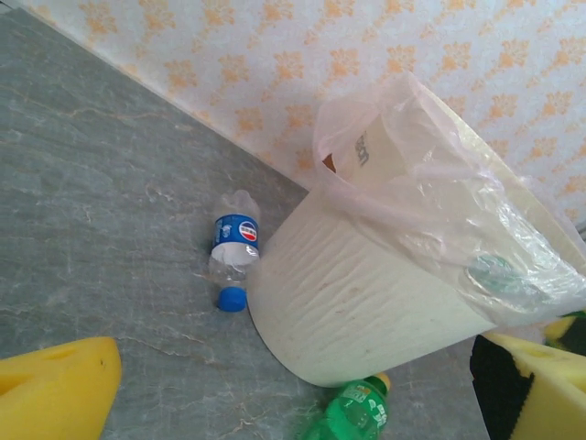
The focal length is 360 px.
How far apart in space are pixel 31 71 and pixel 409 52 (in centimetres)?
56.1

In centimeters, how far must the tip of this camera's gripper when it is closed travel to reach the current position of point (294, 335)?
31.4

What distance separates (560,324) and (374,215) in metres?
0.279

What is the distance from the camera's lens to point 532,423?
0.228ft

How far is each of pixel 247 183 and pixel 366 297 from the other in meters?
0.342

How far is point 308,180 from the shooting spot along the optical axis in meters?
0.752

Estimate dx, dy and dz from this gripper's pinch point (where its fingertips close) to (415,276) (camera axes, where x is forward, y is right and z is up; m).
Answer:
(0.203, 0.103, -0.011)

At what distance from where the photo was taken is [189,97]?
2.136ft

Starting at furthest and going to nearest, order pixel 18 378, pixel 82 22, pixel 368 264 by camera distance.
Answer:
pixel 82 22 > pixel 368 264 > pixel 18 378

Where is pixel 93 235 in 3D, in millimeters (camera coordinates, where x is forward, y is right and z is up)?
(375, -204, -15)

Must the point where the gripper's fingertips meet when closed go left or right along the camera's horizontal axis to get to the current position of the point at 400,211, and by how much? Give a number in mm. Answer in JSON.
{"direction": "right", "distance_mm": 84}

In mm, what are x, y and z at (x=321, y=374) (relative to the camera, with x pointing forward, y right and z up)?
(412, 38, -176)

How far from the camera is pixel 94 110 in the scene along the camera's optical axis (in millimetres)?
488

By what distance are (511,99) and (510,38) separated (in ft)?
0.367

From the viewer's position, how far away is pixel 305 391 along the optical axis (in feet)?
1.386

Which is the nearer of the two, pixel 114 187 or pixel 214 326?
pixel 214 326

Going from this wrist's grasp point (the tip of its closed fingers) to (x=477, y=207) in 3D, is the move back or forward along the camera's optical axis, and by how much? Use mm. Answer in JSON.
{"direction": "forward", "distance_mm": 154}

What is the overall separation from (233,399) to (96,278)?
7.11 inches

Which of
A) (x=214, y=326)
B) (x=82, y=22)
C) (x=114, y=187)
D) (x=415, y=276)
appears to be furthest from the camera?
(x=82, y=22)

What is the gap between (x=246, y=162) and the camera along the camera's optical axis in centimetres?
65.5

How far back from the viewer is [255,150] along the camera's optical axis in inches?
27.49

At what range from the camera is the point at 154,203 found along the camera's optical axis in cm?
45.3

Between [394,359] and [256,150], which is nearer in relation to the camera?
[394,359]

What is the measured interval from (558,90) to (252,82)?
0.550 metres

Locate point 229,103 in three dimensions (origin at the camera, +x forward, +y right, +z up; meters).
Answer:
(0.658, -0.108, 0.215)

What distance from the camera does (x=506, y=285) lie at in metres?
0.266

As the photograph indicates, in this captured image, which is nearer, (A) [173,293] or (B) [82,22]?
(A) [173,293]
